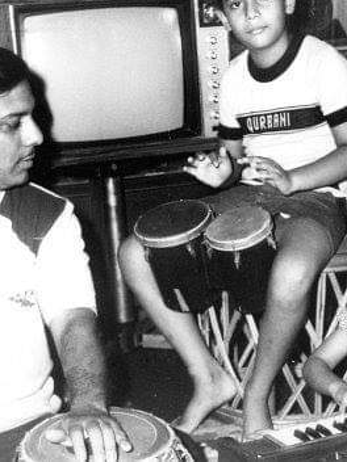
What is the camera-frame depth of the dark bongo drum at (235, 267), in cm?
237.9
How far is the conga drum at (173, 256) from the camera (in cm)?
247.1
